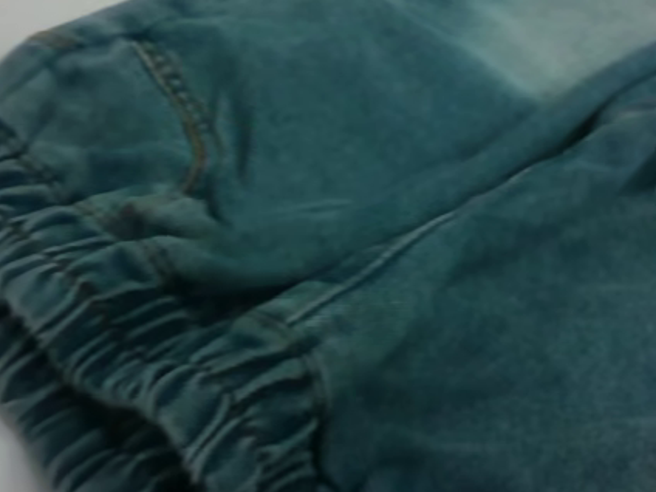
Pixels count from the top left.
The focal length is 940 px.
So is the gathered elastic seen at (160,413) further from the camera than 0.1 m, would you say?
Yes.
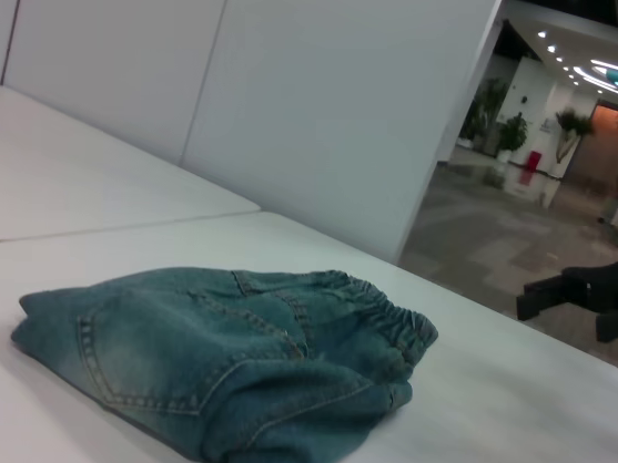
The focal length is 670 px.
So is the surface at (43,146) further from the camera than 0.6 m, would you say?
Yes.
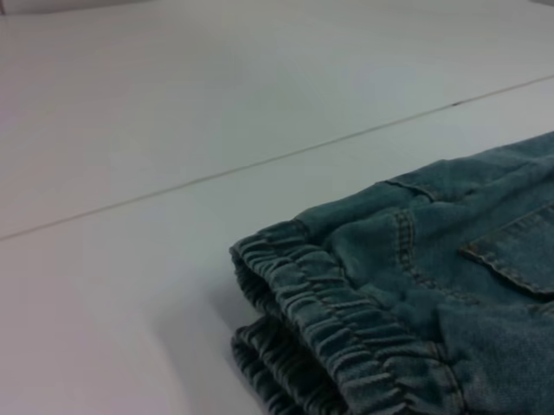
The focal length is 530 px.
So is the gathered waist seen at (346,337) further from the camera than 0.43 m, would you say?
No.
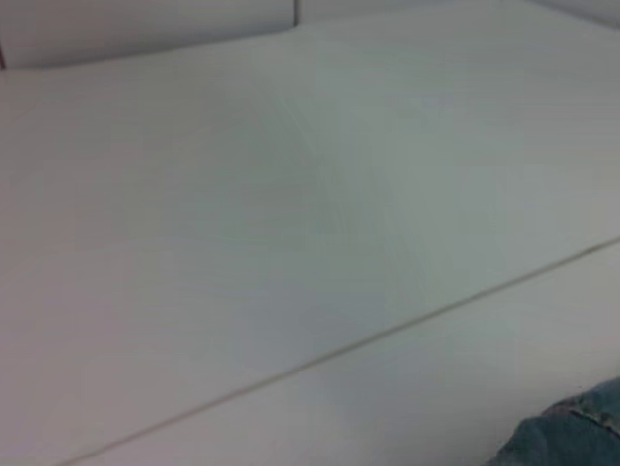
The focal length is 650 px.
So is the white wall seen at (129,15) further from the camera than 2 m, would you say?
No.
